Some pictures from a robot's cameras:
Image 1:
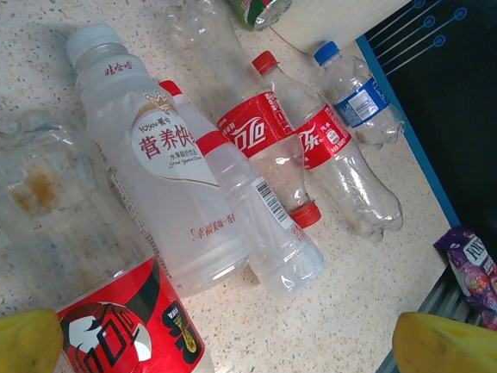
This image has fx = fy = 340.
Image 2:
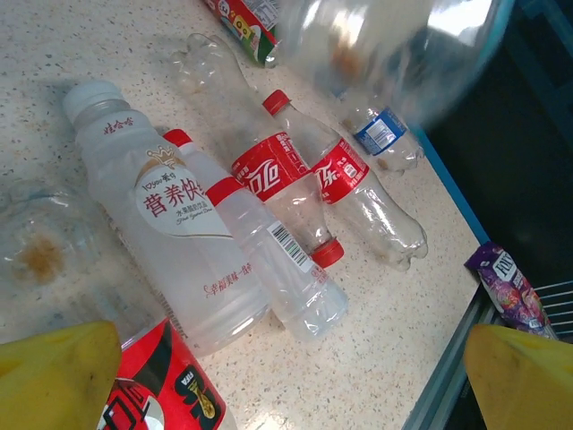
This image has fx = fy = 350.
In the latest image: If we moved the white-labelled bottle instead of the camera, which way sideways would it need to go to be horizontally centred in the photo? Right.
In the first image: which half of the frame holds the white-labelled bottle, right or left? Left.
